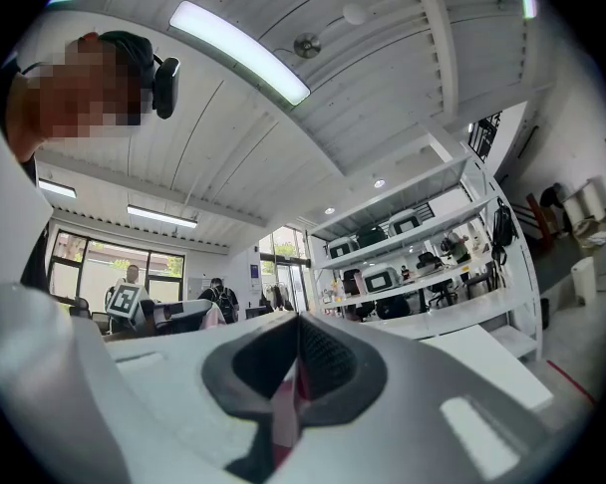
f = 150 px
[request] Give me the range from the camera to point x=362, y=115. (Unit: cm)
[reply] ~146.5 cm
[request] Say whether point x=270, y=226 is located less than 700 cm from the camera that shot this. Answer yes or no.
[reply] yes
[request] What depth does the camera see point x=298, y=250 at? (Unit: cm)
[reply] ~705.2 cm
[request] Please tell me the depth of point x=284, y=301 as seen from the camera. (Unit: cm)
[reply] ~497.0 cm
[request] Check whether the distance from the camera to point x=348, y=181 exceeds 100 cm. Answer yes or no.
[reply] yes
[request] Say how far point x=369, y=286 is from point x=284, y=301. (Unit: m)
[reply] ~4.171 m
